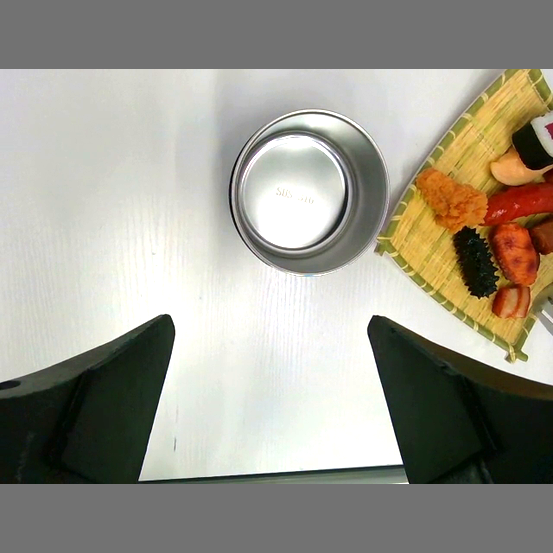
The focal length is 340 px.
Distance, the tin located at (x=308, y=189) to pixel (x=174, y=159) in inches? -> 4.6
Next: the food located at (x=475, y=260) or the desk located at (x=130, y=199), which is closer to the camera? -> desk
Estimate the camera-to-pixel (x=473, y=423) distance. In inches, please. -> 2.9
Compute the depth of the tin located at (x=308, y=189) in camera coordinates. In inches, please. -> 11.7
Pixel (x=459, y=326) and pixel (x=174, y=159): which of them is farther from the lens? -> pixel (x=459, y=326)
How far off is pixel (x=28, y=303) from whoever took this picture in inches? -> 11.3
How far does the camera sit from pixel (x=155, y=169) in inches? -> 11.0
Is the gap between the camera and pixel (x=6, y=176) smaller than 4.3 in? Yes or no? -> no
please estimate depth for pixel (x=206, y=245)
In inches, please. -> 11.8
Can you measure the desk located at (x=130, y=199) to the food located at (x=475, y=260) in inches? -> 12.7
